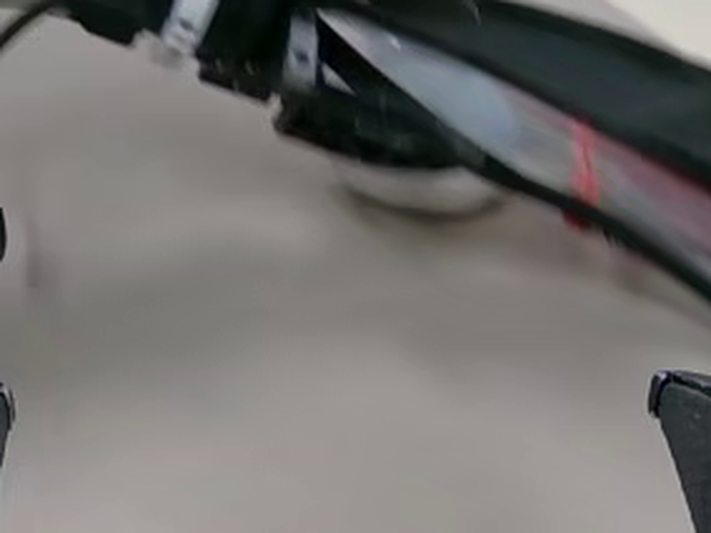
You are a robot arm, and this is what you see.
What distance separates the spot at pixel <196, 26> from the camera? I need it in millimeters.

Approximately 319 millimeters

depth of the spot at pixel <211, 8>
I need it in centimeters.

Approximately 32.0 centimeters

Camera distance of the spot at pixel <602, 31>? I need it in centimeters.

Approximately 65.9 centimeters

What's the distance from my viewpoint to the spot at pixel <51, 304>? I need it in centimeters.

Approximately 37.0 centimeters

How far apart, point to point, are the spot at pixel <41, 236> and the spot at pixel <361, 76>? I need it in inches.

Approximately 5.8 inches

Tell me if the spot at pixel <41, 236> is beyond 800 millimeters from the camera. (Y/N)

N

